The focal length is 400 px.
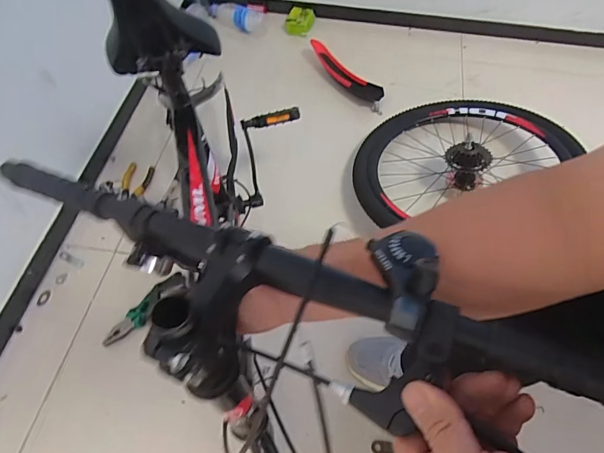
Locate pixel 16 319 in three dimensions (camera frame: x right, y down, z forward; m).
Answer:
(-0.560, 0.184, 0.860)

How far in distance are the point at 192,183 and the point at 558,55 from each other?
4.094ft

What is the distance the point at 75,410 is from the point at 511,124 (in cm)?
115.7

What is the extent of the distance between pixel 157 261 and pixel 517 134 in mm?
952

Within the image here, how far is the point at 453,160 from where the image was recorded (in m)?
0.883

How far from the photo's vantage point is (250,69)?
1232 millimetres

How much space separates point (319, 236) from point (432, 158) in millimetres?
349

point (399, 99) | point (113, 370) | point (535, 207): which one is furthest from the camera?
point (399, 99)

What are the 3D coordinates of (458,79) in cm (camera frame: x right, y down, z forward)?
(48.4, -45.2, 117.5)

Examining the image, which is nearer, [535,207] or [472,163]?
[535,207]

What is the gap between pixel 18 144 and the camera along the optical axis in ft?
2.625

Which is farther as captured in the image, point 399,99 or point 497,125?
point 399,99

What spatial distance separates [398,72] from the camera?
1.186m

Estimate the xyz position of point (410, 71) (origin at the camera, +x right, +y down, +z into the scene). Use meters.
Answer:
(0.338, -0.478, 1.195)

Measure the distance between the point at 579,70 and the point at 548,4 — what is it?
8.78 inches

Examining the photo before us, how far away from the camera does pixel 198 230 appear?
1.093 ft

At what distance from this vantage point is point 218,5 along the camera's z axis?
123.6 cm

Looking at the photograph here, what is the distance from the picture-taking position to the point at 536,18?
45.91 inches

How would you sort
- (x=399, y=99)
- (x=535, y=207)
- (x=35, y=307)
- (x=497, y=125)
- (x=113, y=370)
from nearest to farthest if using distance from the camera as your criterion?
(x=535, y=207) → (x=113, y=370) → (x=35, y=307) → (x=497, y=125) → (x=399, y=99)

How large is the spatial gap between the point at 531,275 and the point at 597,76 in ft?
3.974

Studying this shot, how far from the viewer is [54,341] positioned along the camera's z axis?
858mm

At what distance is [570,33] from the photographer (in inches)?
45.92

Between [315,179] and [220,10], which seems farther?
[220,10]
